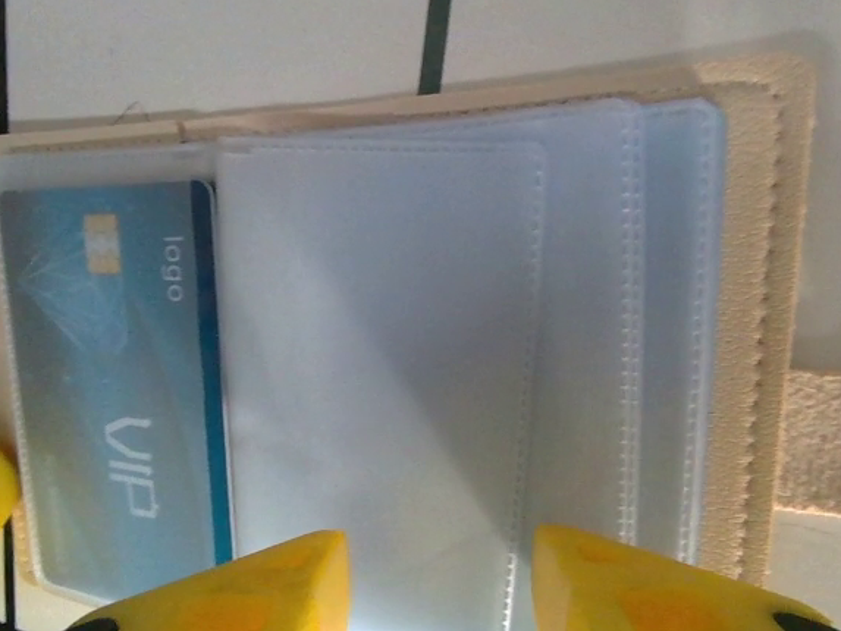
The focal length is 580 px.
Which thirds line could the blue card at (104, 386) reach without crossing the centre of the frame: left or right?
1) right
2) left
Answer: 2) left
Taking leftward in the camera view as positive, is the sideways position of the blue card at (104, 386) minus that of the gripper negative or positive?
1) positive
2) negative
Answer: 1) positive
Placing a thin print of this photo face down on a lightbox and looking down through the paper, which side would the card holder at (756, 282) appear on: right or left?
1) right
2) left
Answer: 2) left
